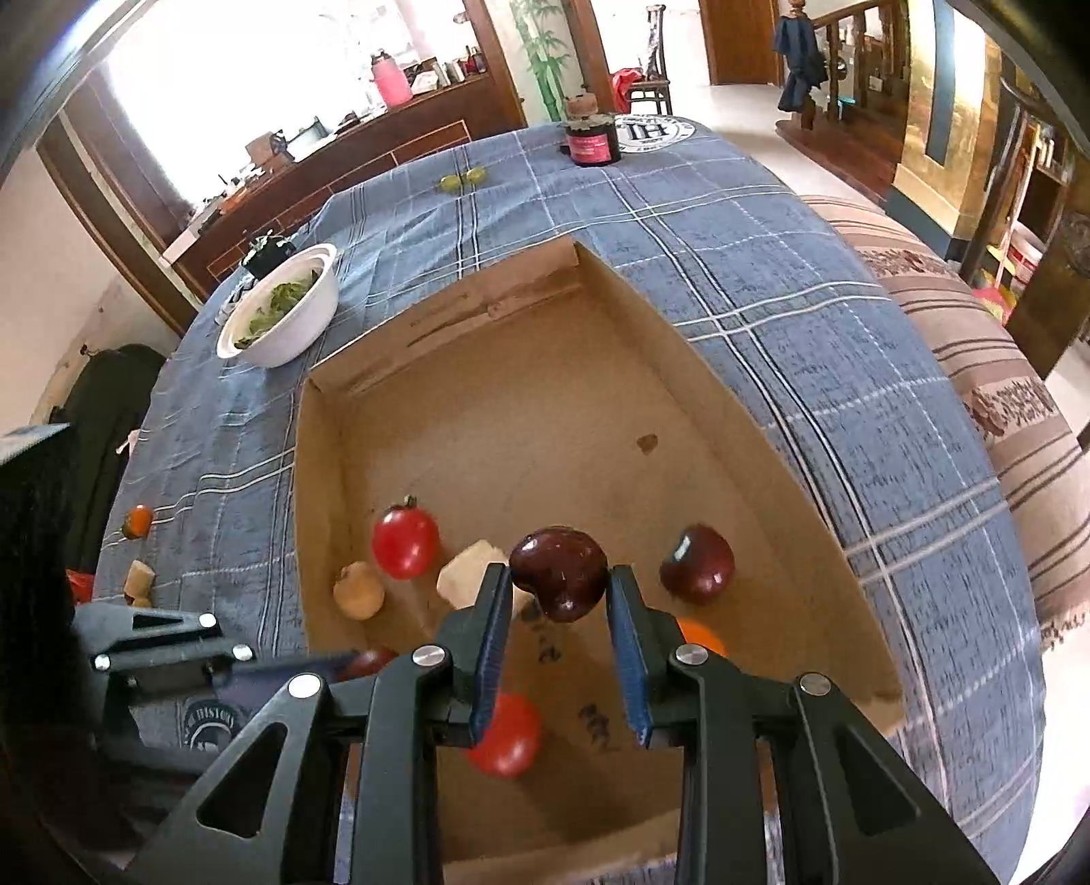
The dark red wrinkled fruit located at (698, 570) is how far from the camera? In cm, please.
14.6 centimetres
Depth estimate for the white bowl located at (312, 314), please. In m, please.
0.302 metres
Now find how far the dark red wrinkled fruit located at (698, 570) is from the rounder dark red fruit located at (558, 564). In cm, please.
6.1 centimetres
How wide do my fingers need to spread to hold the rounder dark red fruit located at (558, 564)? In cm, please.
2.9 centimetres
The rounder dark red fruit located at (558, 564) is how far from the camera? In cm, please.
11.7 centimetres
